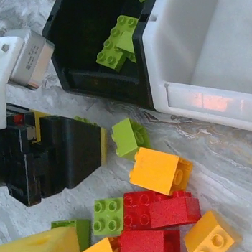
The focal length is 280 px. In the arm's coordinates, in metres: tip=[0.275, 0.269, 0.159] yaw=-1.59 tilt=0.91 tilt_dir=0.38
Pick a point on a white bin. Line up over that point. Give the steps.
White bin: at (221, 100)
Where the gripper would land: (250, 239)
Offset right in the image: about 0.000 m
Offset up in the image: about 0.096 m
Image right, in the arm's axes = (cos(yaw), sin(yaw)) = (cos(-1.59), sin(-1.59)) = (-0.019, -1.000)
Image up, in the arm's axes = (-sin(yaw), cos(yaw)) = (1.000, -0.019)
Move = offset right * image right + offset up * image up = 0.000 * (-0.019, -1.000) + 0.096 * (1.000, -0.019) = (0.096, -0.002) m
New position = tip + move = (0.275, 0.269) + (0.096, -0.002) = (0.371, 0.267) m
Distance to move = sqrt(0.096^2 + (-0.002)^2) = 0.096 m
Lined up already (within 0.02 m)? 0.096 >= 0.02, so no
